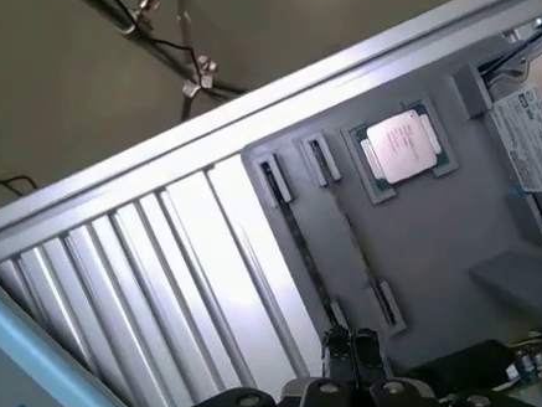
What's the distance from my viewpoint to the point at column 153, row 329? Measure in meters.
0.367 meters.

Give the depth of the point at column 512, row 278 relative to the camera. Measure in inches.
10.6 inches.

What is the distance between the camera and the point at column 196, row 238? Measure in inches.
14.3 inches.

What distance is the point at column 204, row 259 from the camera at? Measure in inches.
14.3 inches.

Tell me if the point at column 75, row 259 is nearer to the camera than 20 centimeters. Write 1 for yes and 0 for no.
0

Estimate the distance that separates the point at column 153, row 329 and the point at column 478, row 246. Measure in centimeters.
24.3 centimeters.

